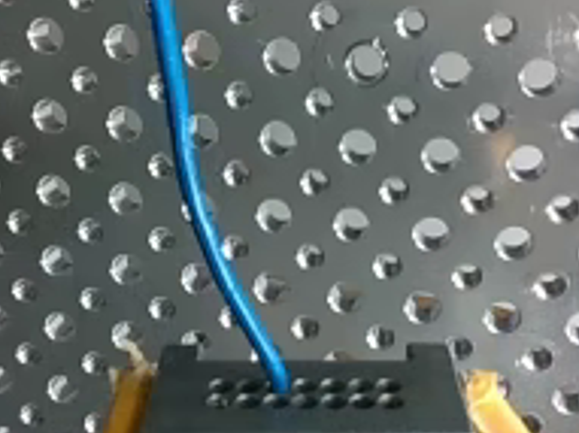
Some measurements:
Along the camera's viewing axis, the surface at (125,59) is 22.8 centimetres out.
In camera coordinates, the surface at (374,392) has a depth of 11.5 centimetres.
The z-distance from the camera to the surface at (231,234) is 23.7 centimetres.
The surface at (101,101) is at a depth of 23.2 centimetres.
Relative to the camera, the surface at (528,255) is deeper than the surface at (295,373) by 10.5 centimetres.
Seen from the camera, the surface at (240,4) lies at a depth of 22.1 centimetres.
